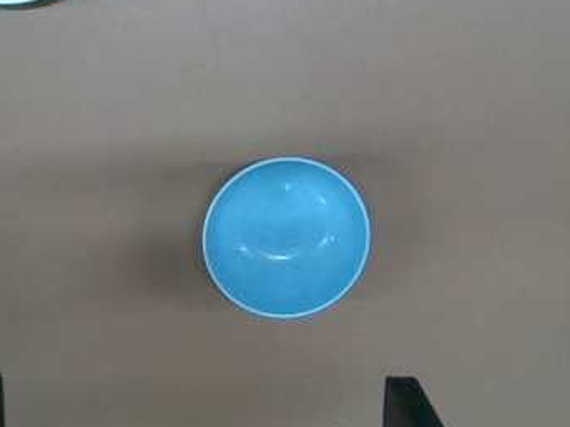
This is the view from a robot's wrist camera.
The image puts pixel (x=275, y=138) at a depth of 54.5 cm.
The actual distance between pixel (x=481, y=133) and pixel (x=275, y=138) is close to 17.8 cm.
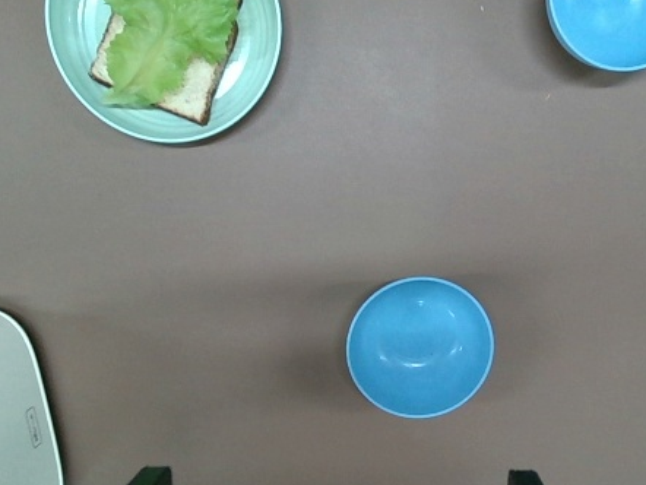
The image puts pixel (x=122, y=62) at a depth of 50.1 cm.
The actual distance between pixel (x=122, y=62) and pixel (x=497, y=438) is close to 50.1 cm.
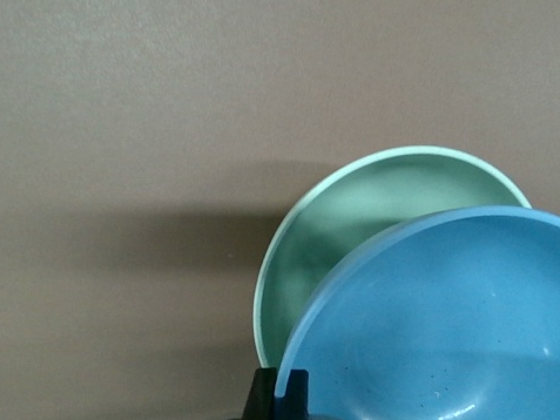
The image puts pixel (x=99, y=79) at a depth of 19.8 cm.
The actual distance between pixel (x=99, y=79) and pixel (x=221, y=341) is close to 13.2 cm.
